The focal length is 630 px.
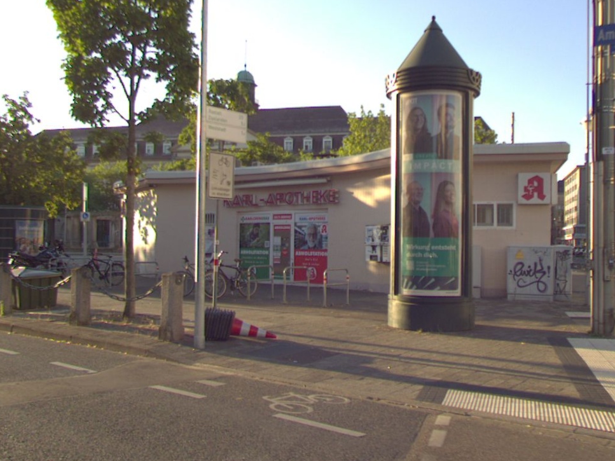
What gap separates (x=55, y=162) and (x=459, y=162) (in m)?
23.3

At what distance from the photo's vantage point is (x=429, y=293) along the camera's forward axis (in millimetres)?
10506

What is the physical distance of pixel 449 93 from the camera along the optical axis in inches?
417

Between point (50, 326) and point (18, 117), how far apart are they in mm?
20530

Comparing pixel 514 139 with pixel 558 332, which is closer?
pixel 558 332

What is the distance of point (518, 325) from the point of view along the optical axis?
1110 centimetres

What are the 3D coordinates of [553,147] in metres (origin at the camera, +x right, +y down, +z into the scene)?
(6.31, -2.05, 15.93)

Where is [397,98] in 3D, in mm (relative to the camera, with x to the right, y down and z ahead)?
(1567, -2220, 10912)

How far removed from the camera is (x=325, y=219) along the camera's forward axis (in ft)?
67.7

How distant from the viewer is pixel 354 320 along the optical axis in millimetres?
11592

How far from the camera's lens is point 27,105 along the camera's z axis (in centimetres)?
2966

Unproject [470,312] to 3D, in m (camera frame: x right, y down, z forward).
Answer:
(2.75, 1.34, 10.52)

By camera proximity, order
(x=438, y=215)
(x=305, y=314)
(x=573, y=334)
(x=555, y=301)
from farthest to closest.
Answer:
(x=555, y=301) > (x=305, y=314) > (x=438, y=215) > (x=573, y=334)

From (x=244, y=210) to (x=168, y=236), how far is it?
11.4ft

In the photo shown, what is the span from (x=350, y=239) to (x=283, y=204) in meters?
3.30

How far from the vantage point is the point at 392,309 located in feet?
43.2

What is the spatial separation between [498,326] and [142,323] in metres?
6.17

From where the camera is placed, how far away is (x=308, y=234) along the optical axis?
21056mm

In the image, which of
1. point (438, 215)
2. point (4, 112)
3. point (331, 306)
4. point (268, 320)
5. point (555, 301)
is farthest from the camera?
point (4, 112)

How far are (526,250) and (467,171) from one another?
6.23 m

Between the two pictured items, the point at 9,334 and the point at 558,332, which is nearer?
the point at 558,332

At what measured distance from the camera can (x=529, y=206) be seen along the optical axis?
16.5 metres

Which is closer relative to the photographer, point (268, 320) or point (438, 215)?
point (438, 215)
